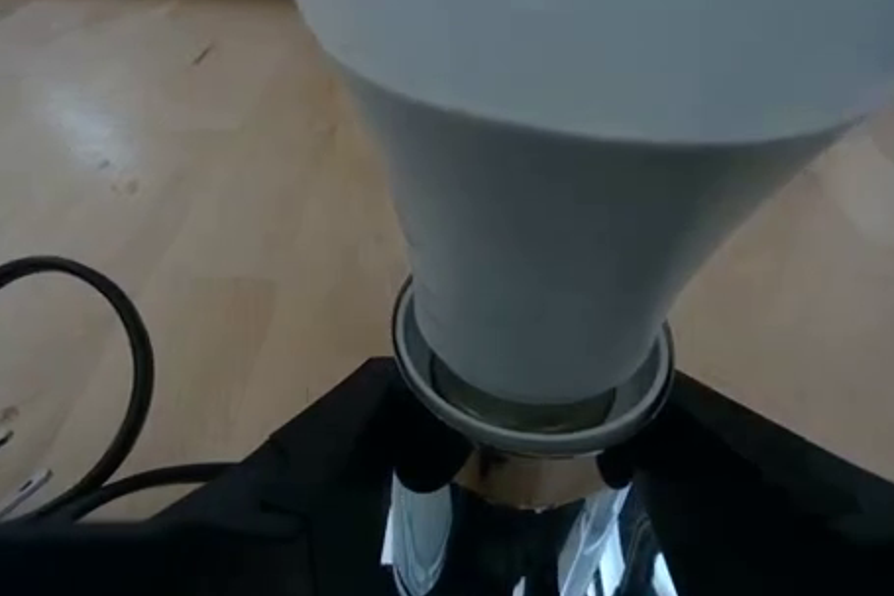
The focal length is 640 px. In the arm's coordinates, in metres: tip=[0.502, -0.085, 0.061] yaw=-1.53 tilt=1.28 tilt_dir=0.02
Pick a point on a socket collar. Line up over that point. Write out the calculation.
Socket collar: pixel (543, 441)
Where the gripper would land: (478, 550)
Offset right in the picture ≈ 0.000 m
Offset up in the picture ≈ -0.027 m, after correcting for the viewing angle (in raw pixels, the point is above the landing spot)
Picture right, in the arm's axes = (cos(yaw), sin(yaw)) = (cos(-1.53), sin(-1.53)) = (0.041, -0.999)
Picture up, in the arm's axes = (-sin(yaw), cos(yaw)) = (0.999, 0.041)
Move = offset right * picture right + offset up * picture up = 0.000 * (0.041, -0.999) + (-0.027) * (0.999, 0.041) = (-0.027, -0.001) m
Goal = tip + move = (0.502, -0.085) + (-0.027, -0.001) = (0.475, -0.086) m
Distance to move = sqrt((-0.027)^2 + (-0.001)^2) = 0.027 m
Lined up to begin with (within 0.02 m)? 0.027 >= 0.02, so no
